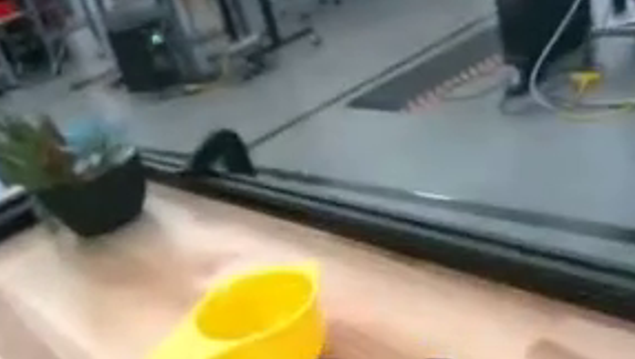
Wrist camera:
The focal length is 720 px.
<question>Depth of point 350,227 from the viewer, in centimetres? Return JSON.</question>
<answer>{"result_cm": 51.6}</answer>
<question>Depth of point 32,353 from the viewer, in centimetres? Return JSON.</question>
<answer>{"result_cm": 48.5}</answer>
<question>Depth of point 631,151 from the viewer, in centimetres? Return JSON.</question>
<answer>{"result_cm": 251.4}</answer>
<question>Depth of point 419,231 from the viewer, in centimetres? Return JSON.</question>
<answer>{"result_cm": 46.4}</answer>
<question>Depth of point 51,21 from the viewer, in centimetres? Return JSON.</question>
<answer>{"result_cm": 488.9}</answer>
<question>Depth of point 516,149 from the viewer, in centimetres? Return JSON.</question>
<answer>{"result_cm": 278.3}</answer>
